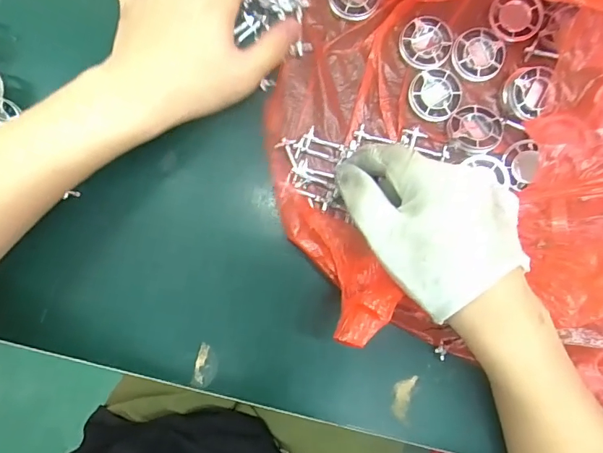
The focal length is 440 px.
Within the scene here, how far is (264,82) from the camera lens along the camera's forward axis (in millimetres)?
329

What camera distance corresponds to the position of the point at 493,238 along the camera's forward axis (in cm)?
25.5

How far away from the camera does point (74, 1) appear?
13.07 inches

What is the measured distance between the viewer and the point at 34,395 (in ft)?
3.595

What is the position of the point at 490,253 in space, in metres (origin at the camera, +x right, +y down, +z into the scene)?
(0.108, 0.015, 0.252)

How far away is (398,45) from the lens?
33.4cm

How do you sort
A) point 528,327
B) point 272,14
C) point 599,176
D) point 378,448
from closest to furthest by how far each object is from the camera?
point 528,327
point 599,176
point 272,14
point 378,448

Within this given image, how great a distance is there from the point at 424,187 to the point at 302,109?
0.406 ft

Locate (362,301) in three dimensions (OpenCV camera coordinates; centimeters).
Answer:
(3.9, 4.8, 28.0)

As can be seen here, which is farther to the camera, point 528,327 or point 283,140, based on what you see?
point 283,140

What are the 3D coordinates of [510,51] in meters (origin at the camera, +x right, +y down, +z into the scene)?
(0.161, -0.135, 0.340)

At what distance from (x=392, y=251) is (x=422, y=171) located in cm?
5.0

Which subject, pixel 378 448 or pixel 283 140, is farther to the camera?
pixel 378 448

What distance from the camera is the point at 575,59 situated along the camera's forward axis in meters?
0.300

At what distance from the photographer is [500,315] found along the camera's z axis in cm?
25.4

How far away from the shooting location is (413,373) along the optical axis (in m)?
0.329

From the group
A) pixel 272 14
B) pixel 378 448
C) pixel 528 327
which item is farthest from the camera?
pixel 378 448

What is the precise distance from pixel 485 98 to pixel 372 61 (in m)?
0.092

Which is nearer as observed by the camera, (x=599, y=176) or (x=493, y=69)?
(x=599, y=176)

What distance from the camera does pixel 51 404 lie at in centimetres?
109.7

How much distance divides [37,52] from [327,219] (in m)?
0.253

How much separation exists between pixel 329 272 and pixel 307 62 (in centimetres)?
15.7

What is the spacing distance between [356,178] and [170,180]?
142 millimetres
